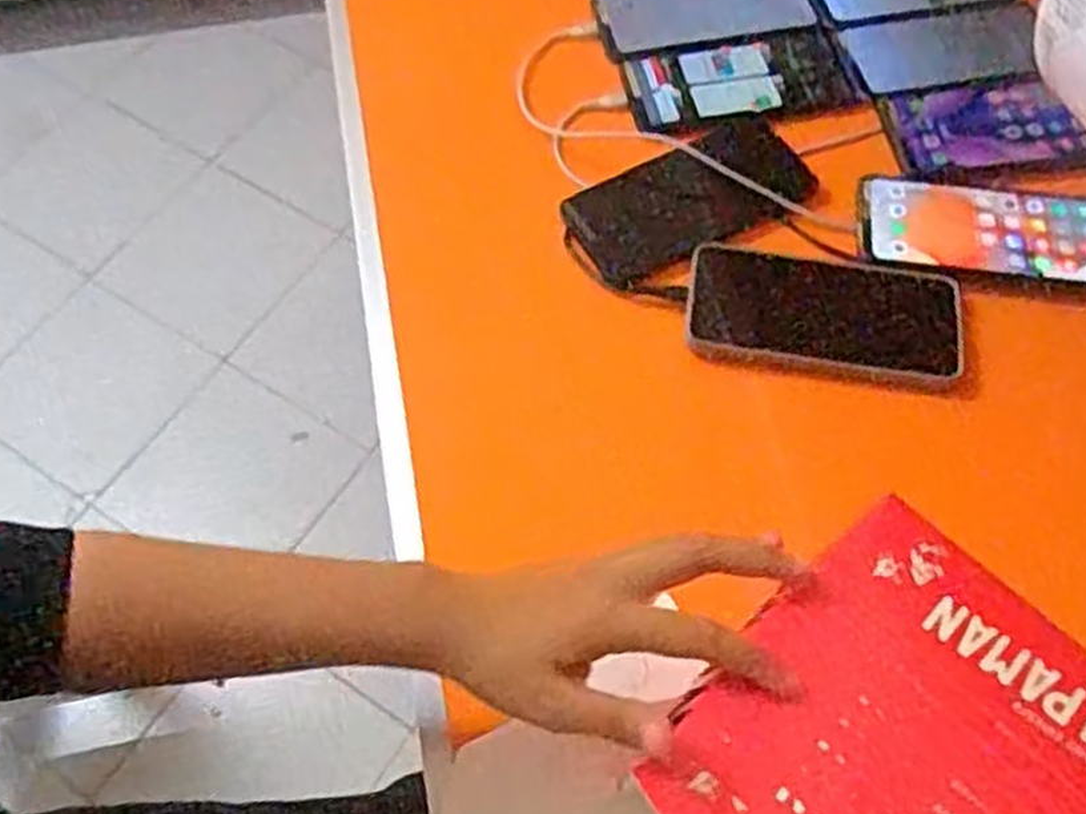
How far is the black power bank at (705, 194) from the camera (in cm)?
70.0
